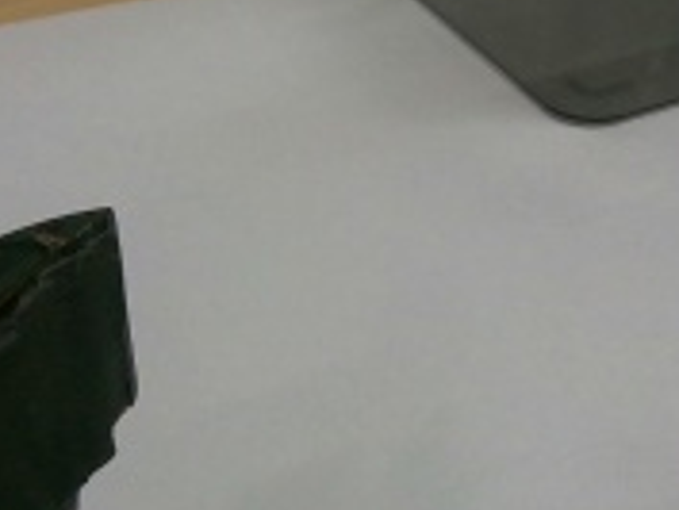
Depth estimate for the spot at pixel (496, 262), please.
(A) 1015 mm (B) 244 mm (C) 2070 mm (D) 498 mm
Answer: B
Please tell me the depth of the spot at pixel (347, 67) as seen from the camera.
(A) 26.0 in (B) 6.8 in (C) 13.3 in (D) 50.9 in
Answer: C
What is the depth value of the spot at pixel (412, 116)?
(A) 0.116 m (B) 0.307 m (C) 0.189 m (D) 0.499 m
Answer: B
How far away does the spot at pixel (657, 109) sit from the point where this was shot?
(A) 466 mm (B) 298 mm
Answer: B
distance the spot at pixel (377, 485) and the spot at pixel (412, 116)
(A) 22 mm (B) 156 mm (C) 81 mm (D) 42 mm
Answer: B
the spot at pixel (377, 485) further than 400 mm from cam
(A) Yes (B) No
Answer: B
